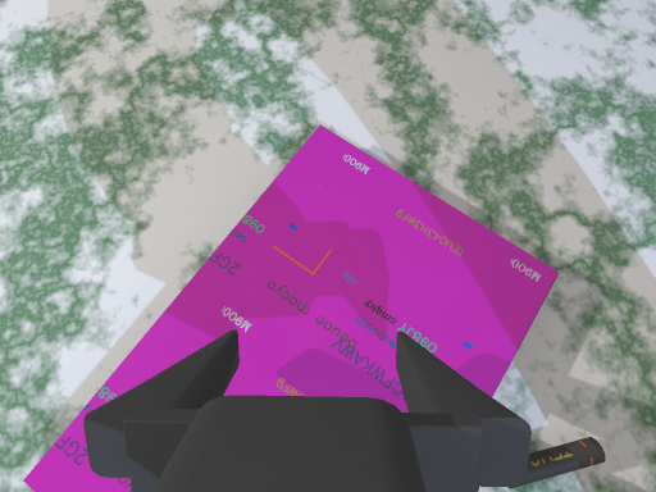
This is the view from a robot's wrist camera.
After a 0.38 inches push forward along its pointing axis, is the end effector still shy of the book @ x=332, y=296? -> yes
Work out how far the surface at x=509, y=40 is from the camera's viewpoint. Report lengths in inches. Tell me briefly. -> About 9.9 inches.
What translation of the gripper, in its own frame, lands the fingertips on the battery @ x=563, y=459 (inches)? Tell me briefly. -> Estimate: 4.2 inches right, 1.9 inches down and 0.0 inches back.
